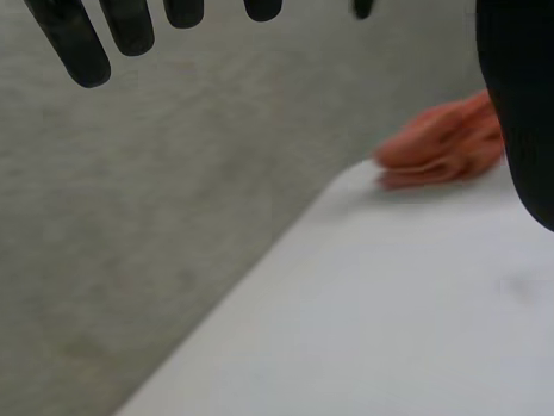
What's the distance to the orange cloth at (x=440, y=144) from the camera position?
23.8 inches
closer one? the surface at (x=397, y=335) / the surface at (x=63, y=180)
the surface at (x=397, y=335)
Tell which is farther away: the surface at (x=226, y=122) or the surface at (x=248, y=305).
the surface at (x=226, y=122)
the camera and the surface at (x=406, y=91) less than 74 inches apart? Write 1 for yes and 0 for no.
1
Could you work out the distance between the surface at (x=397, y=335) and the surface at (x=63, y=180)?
20.1 inches
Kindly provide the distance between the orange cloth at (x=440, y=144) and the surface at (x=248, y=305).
13.8 inches
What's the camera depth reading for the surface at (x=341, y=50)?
42.3 inches
